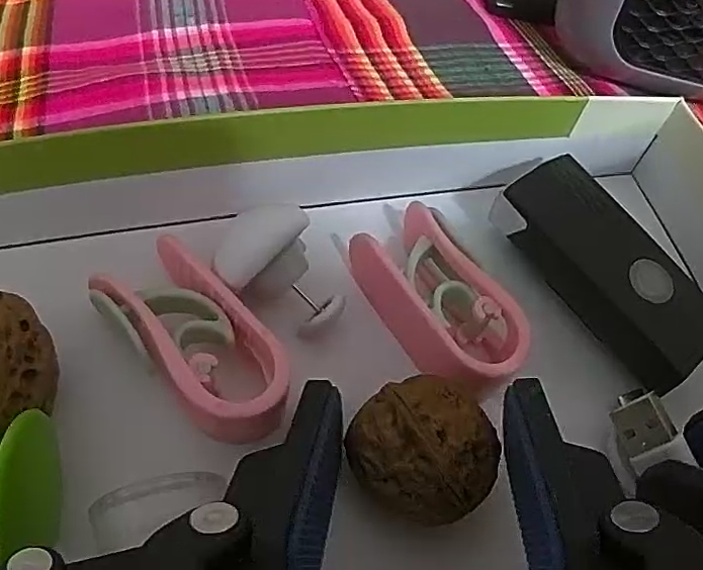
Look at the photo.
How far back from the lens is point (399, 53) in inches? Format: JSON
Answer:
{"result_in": 8.3}
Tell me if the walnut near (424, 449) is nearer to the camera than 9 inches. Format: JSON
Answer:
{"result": true}
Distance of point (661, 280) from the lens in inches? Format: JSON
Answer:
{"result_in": 5.4}
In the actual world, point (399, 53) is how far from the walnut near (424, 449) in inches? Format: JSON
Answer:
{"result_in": 5.9}
